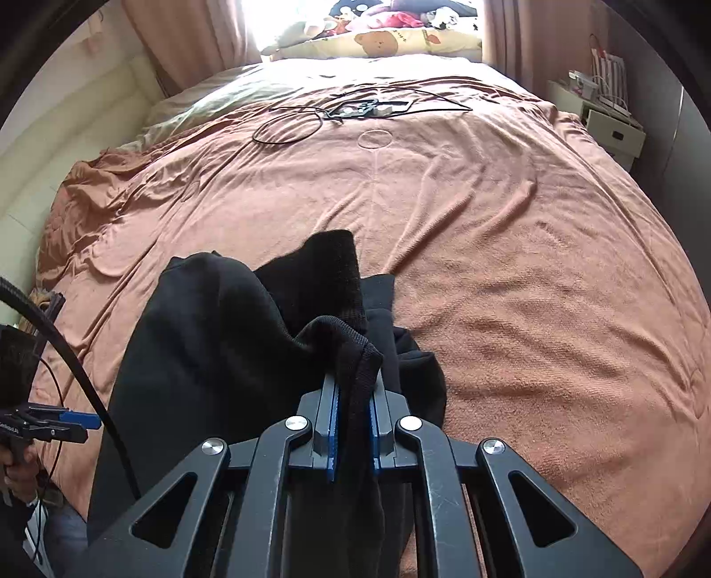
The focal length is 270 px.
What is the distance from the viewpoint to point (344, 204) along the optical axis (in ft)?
1.11

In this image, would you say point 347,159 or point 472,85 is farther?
point 472,85

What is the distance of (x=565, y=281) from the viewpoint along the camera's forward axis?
0.22m

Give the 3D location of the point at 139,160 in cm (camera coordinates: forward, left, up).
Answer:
(69.2, 76.7, 51.6)

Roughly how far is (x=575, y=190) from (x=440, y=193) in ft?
0.65

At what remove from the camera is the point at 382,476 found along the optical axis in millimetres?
73

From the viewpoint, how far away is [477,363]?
0.655ft

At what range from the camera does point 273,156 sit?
45.4 centimetres

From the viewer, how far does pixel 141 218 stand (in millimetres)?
481

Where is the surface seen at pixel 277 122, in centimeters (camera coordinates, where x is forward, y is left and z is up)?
(54.5, 17.8, 42.6)

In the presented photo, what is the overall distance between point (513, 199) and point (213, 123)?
0.89 m

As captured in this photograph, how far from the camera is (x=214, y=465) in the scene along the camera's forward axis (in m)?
0.06

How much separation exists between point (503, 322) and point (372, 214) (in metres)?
0.19

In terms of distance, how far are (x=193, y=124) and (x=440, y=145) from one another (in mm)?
891

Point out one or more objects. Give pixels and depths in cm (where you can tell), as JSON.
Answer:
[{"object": "brown blanket", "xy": [510, 276], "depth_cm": 23.7}, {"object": "small white cabinet", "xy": [615, 133]}]

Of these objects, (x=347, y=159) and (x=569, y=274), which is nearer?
(x=569, y=274)

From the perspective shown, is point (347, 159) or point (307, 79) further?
point (307, 79)

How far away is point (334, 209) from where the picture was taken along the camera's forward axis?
0.34m
